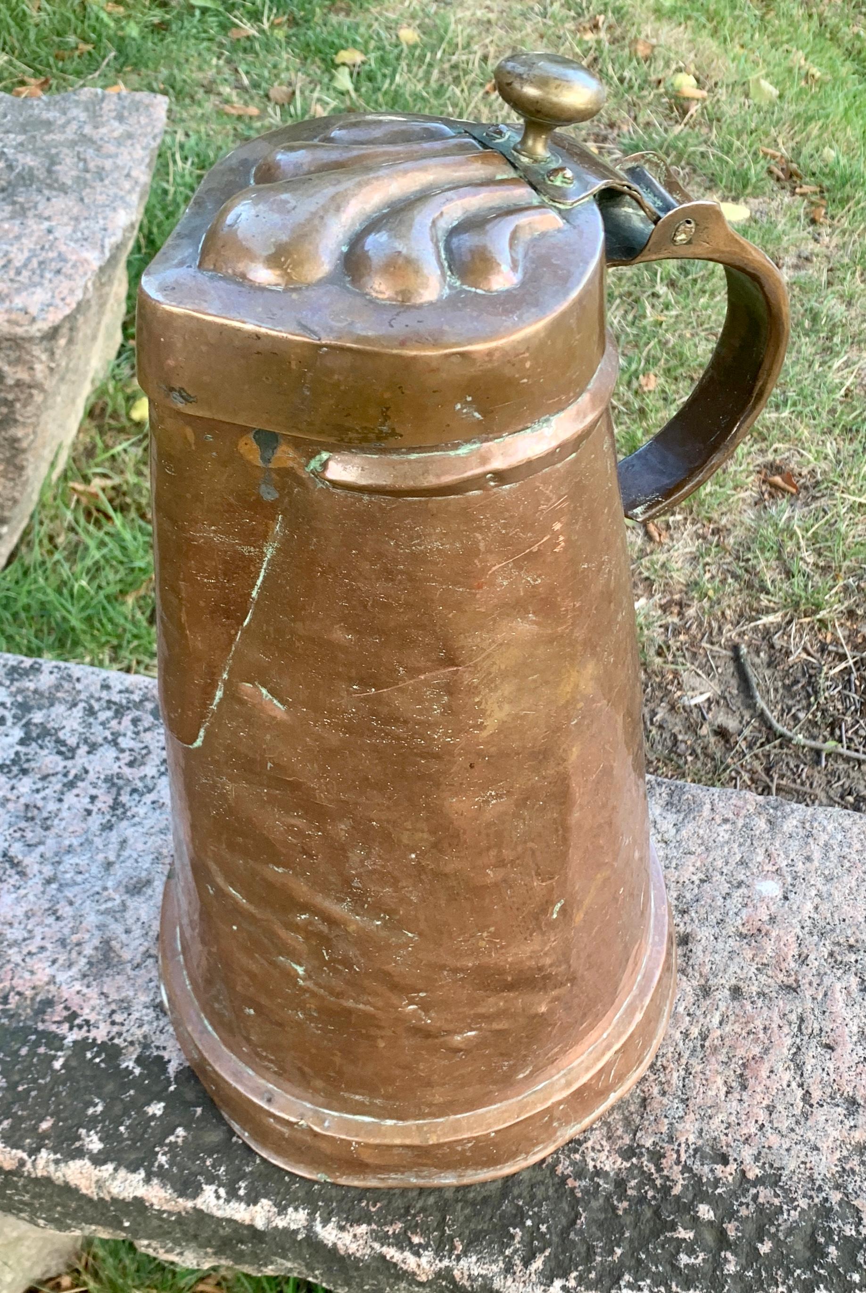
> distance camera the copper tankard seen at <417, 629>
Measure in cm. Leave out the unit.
48.8
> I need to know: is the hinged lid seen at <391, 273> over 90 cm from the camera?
no
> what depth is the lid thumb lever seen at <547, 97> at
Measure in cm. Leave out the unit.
47.2
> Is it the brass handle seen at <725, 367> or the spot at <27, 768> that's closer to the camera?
brass handle seen at <725, 367>
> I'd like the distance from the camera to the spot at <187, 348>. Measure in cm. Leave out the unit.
45.8
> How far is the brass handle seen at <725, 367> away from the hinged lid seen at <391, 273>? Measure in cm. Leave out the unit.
17.2
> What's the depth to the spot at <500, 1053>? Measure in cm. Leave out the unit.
59.2
